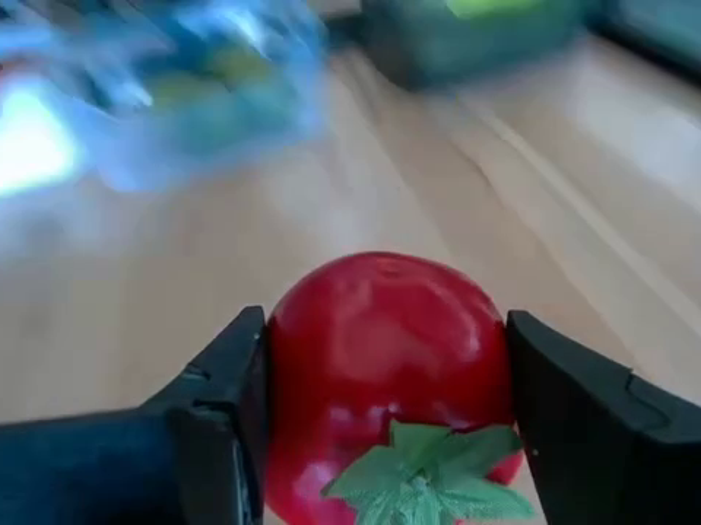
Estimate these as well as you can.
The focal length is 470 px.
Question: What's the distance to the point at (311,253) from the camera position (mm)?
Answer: 284

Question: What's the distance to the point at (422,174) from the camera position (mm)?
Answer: 327

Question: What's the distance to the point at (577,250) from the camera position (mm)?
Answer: 260

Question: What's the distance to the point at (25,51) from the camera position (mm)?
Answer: 416

